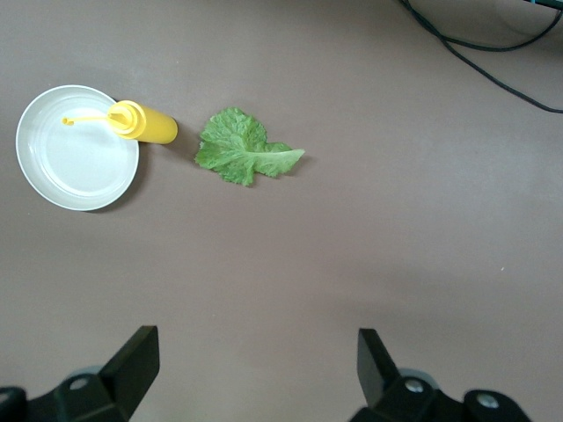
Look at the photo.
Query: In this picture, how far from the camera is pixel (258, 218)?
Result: Close to 58.1 cm.
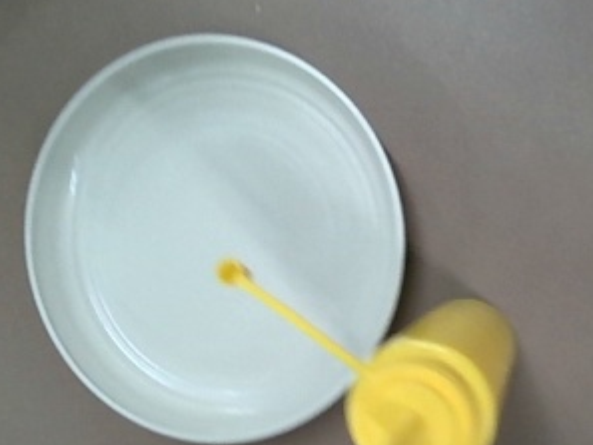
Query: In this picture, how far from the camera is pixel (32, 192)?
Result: Close to 41.5 cm.
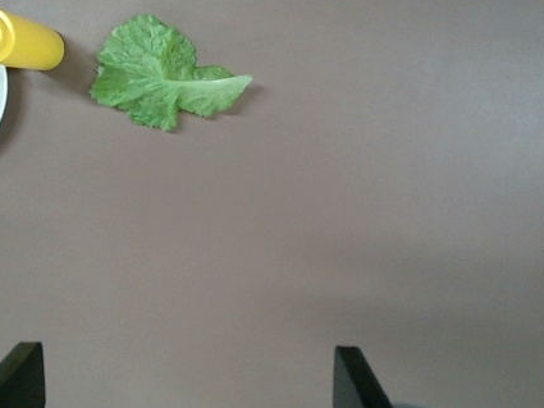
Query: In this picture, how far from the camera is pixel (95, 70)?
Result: Close to 53.2 cm.
